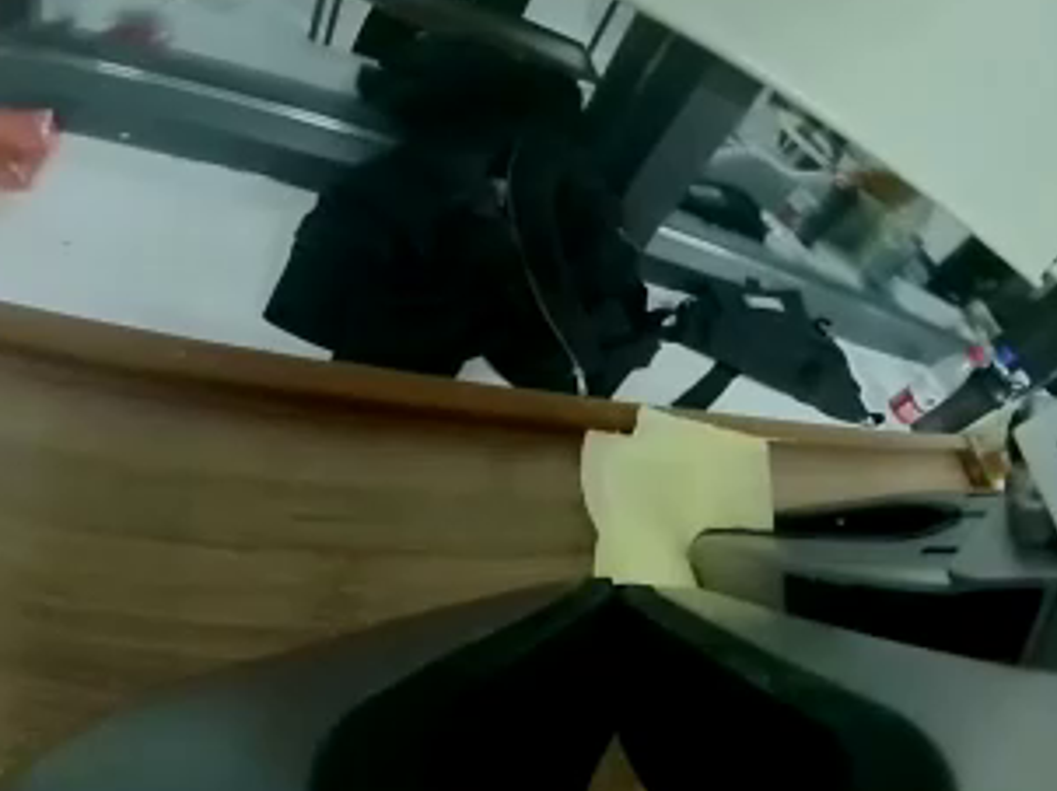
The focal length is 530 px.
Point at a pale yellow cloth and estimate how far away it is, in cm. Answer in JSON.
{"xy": [673, 481], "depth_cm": 19.5}
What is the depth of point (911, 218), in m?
1.357
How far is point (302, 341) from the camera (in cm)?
46.2
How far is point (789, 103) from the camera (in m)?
0.546
